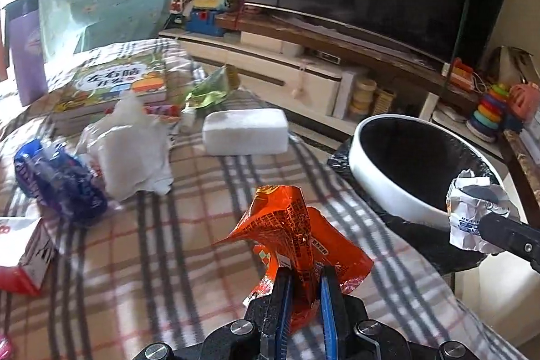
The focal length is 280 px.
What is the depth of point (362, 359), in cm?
6.7
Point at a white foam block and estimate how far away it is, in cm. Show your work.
Pixel: (259, 131)
Edges: (202, 132), (287, 130)
Apparent size = sqrt((287 - 202)**2 + (132 - 130)**2) = 85 px
Real size ~ 7.8 cm
Depth = focal length * real size / apparent size = 280 * 7.8 / 85 = 25.7 cm
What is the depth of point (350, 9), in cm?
104.5
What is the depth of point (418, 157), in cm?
39.6
